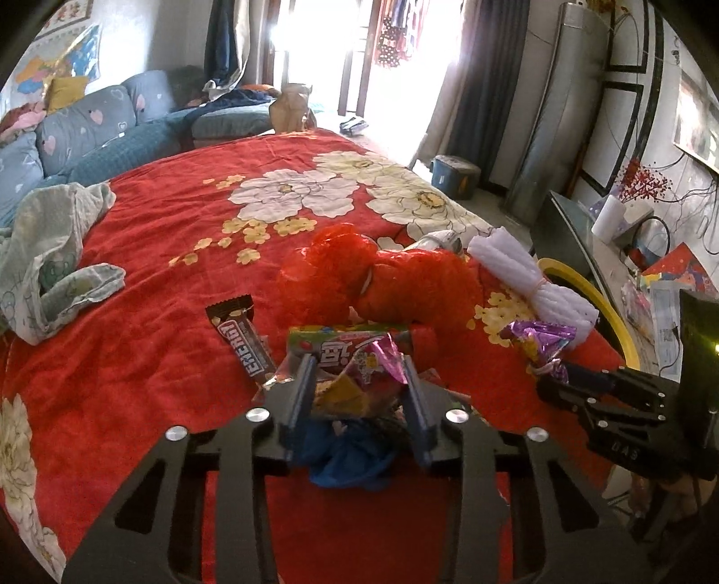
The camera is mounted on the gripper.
Quick one: depth of the spot at pixel x=169, y=329, in cm? Just the number.
16.9
Distance of the spot at pixel x=357, y=276 from the lens, in cm? Just the number.
17.5
Camera-wise, the spot at pixel x=433, y=162 or the spot at pixel x=454, y=275, which is closer?
spot at pixel x=454, y=275
